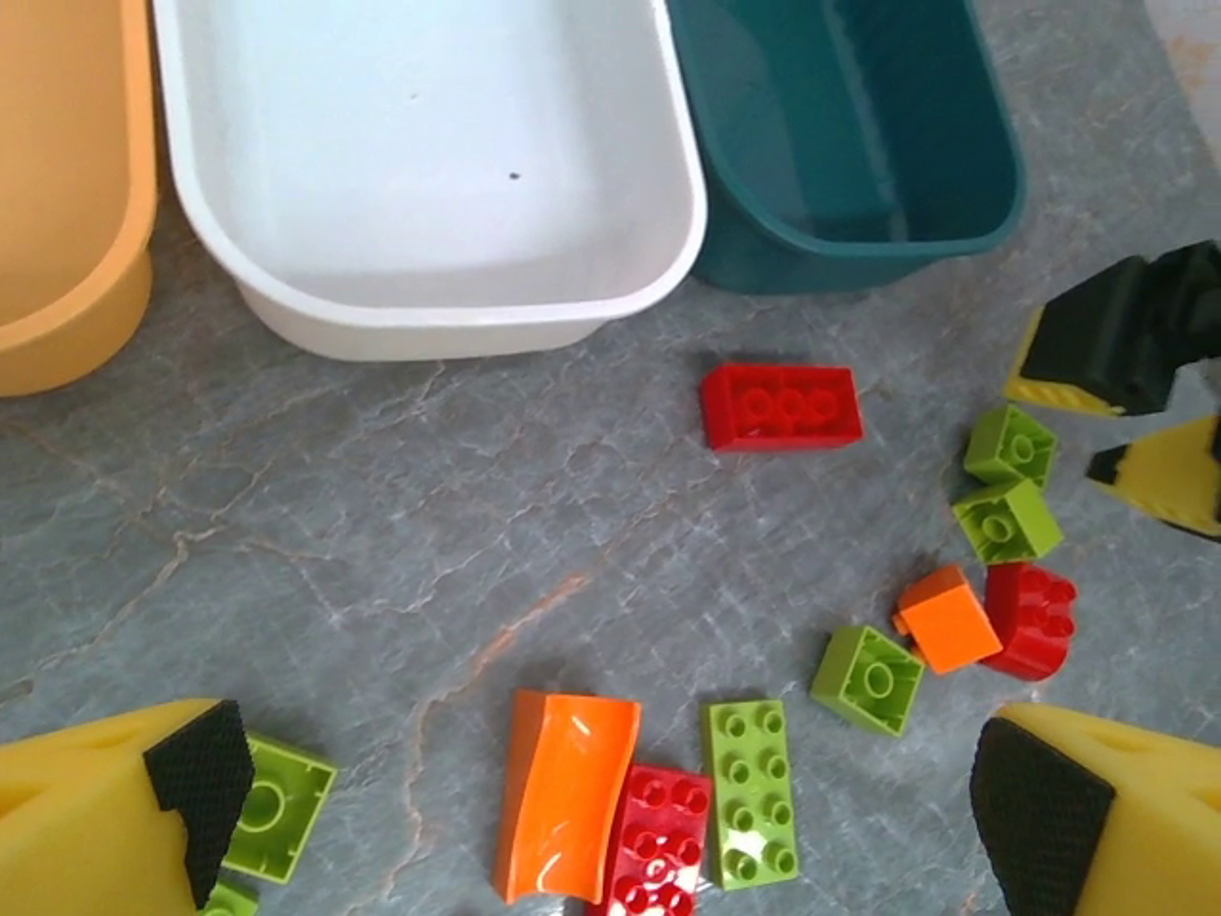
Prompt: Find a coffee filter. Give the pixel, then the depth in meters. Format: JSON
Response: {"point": null, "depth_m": null}

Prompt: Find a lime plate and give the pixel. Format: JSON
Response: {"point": [750, 792]}

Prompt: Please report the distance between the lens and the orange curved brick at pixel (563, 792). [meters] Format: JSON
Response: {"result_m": 0.235}

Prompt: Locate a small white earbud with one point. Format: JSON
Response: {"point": null}

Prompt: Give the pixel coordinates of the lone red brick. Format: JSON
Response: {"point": [779, 405]}

